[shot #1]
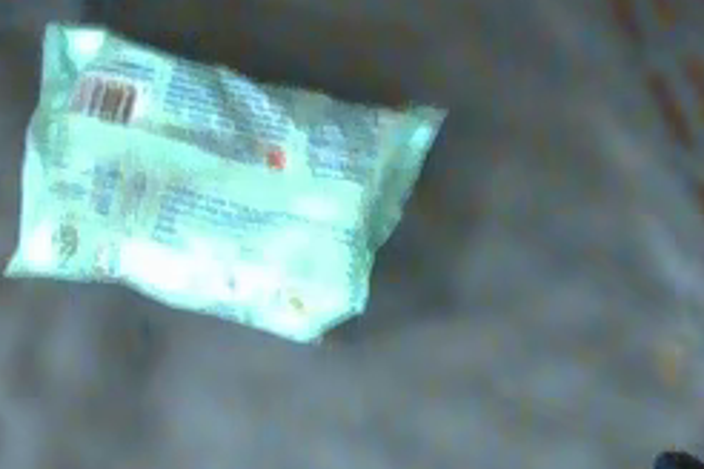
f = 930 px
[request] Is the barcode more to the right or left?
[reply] left
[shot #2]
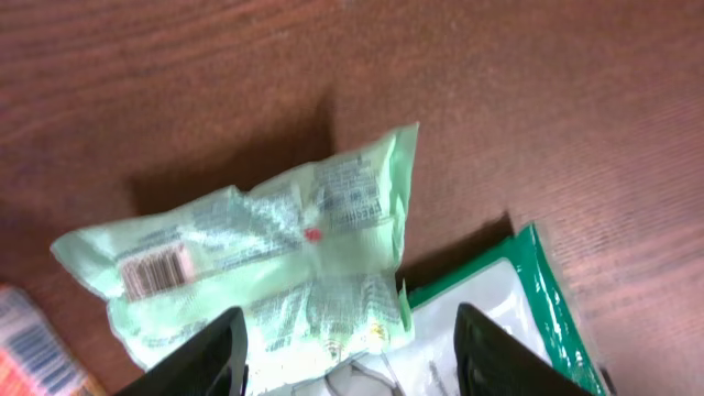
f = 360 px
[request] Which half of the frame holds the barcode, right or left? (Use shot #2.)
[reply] left
